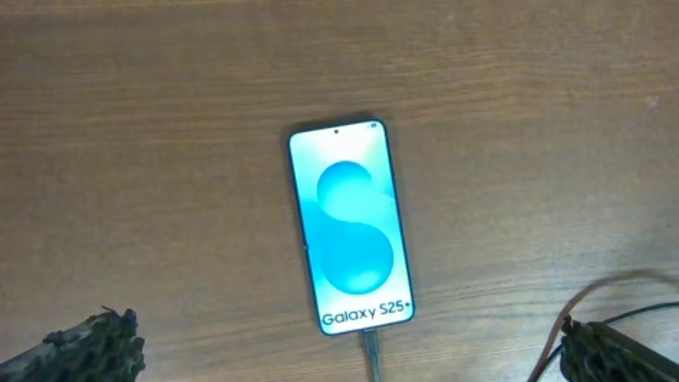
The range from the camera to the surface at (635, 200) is 0.38 m.
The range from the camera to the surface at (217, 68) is 0.35 m.
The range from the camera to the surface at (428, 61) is 0.36 m.
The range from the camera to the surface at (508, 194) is 0.37 m.
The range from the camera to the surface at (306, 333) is 0.37 m.
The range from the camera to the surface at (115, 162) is 0.35 m.
